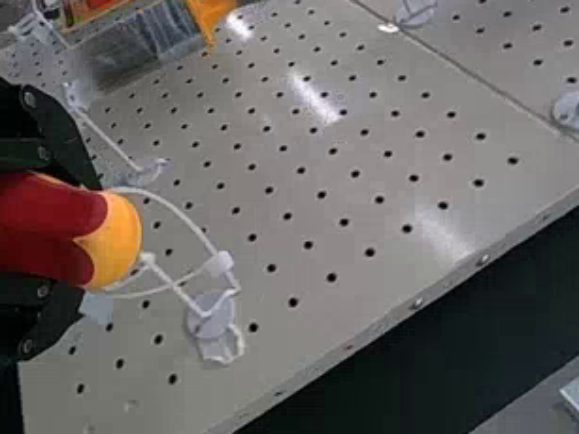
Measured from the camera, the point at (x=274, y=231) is 29 cm away.
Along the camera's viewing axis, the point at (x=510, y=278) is 27 cm out.
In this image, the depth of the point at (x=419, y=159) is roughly 29 cm.
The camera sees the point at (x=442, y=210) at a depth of 27 cm.
